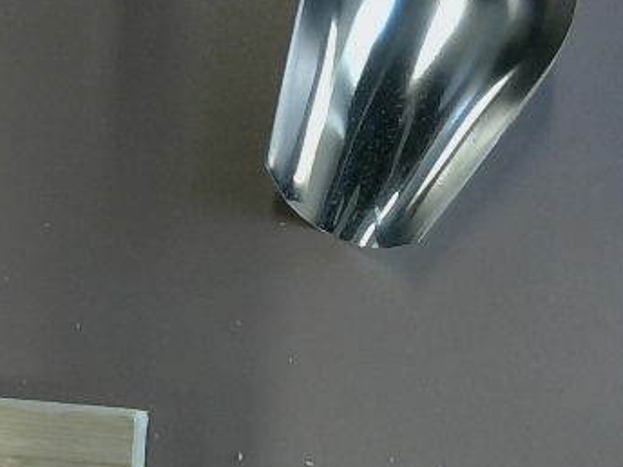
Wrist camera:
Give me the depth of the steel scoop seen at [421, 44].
Roughly 0.326 m.
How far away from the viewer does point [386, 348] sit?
Looks like 0.344 m.
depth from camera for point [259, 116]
Approximately 0.354 m.
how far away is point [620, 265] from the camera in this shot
Approximately 0.339 m.
